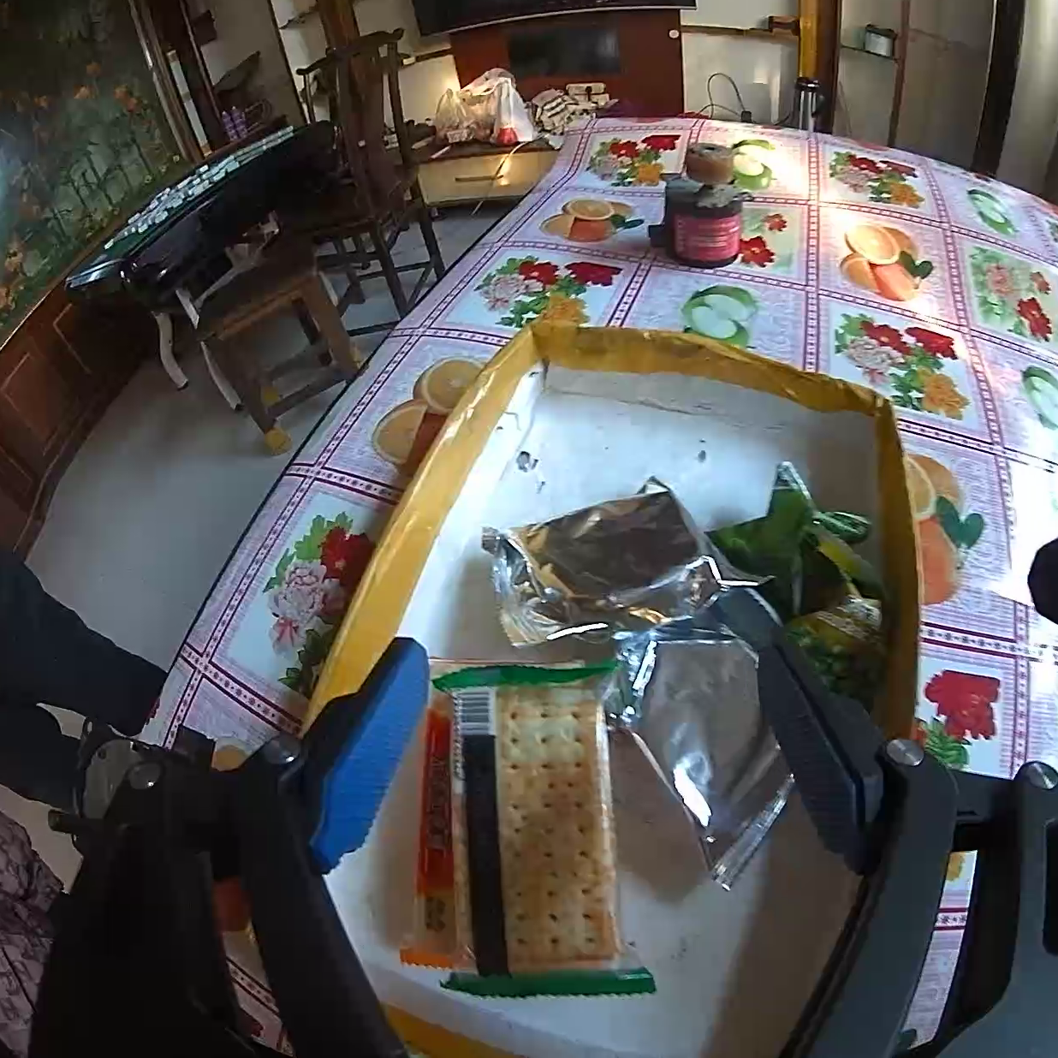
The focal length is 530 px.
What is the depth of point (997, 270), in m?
0.30
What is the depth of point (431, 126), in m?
1.91
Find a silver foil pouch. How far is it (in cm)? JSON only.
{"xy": [627, 565], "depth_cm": 19.0}
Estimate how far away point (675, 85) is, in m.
1.70
